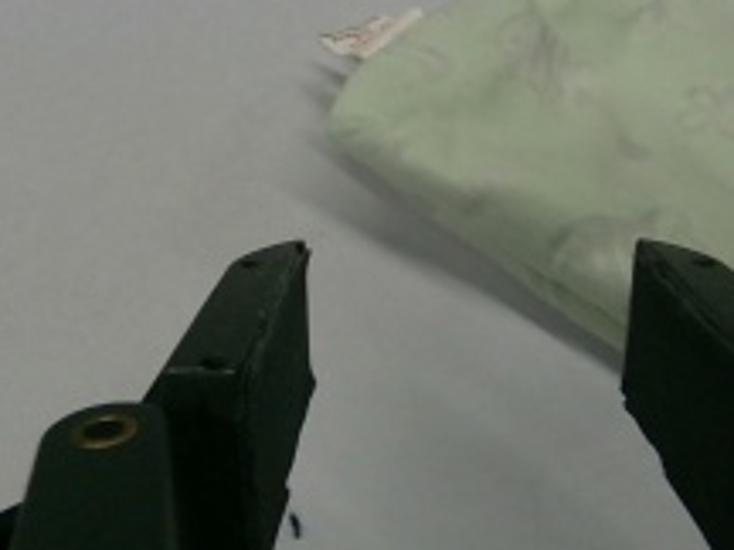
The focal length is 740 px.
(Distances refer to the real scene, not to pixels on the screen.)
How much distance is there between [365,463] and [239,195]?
7.6 cm

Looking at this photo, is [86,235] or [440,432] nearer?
[440,432]

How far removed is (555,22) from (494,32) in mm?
21

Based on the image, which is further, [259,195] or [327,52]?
[327,52]

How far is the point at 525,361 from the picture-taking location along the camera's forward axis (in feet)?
0.518

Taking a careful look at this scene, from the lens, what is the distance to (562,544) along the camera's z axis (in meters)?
0.138

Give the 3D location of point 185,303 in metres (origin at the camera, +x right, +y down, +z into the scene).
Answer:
(-0.041, 0.006, 0.170)

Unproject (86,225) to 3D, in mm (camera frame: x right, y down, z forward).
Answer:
(-68, -12, 183)

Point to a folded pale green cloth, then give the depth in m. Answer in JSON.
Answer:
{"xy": [640, 96], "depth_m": 0.174}

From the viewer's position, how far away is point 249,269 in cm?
9.6

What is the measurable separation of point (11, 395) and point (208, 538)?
0.105m

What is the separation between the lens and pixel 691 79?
0.577 ft

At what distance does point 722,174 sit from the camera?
0.522 feet

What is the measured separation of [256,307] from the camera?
0.275ft

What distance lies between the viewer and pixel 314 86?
20.6 centimetres

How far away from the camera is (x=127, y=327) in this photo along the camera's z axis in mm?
167

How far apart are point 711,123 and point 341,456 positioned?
0.113 meters

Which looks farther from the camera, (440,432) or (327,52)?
(327,52)
